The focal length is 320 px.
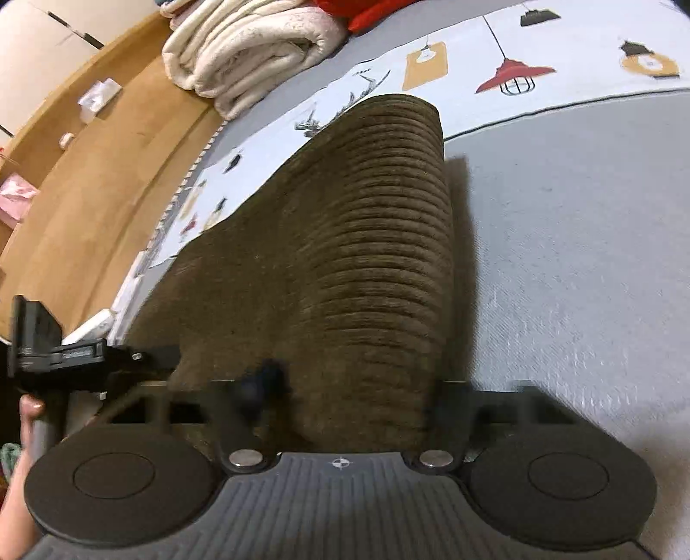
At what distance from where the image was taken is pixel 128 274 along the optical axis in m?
0.79

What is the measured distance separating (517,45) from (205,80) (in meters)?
0.93

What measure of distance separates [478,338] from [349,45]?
0.79 metres

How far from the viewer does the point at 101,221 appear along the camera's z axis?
0.73 m

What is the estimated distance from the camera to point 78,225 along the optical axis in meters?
0.67

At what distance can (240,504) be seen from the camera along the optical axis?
0.144 ft

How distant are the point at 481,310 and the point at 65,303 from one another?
961 mm

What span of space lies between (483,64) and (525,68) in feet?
0.19

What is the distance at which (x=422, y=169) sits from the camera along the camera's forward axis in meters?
0.14

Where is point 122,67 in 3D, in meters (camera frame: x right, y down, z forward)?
(-0.748, -0.759, 0.715)

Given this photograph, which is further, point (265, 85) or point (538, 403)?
point (265, 85)

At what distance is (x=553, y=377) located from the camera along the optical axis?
0.396 ft

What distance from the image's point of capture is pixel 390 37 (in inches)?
19.26

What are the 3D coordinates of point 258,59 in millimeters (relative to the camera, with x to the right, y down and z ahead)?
(-232, -649, 722)

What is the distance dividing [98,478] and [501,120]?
311 mm

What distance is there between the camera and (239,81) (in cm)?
81.2

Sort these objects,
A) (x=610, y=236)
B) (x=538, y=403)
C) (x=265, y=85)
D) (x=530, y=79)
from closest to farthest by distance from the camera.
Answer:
(x=538, y=403), (x=610, y=236), (x=530, y=79), (x=265, y=85)

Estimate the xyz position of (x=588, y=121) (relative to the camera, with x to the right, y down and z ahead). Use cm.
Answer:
(18.4, -12.5, 16.3)

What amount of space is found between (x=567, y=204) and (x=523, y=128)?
0.301 ft

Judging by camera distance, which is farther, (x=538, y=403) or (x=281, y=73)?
(x=281, y=73)

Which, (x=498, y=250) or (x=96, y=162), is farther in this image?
(x=96, y=162)

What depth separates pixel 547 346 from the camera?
5.08 inches

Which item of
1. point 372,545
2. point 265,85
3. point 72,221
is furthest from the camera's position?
point 265,85
